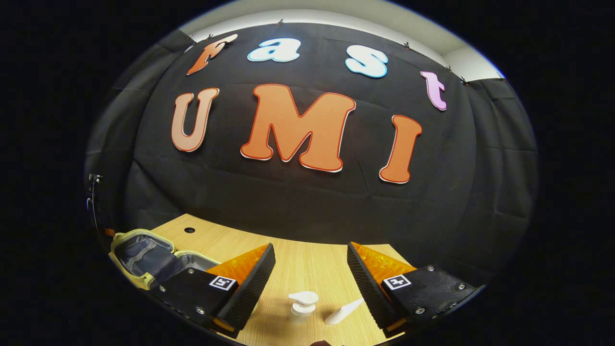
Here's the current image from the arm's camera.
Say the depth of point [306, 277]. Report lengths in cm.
40.1
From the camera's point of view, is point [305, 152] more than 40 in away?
no
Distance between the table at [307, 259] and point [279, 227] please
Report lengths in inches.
7.3
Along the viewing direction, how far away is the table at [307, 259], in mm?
500
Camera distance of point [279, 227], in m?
0.585
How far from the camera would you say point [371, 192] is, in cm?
54.4
